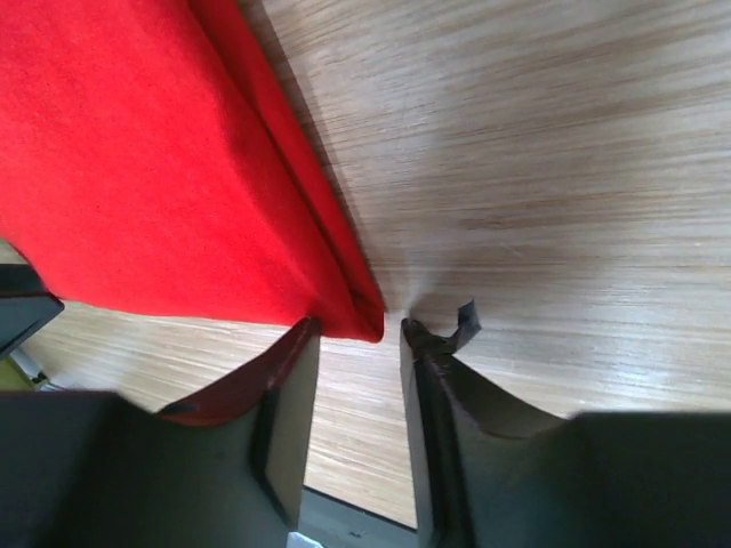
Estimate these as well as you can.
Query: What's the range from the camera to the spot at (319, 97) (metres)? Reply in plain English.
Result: Looks like 0.110 metres.
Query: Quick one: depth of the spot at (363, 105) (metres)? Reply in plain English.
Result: Around 0.106 metres.
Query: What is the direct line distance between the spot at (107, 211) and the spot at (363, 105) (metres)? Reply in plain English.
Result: Estimated: 0.125 metres.
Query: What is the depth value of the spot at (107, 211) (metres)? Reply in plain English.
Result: That's 0.177 metres.
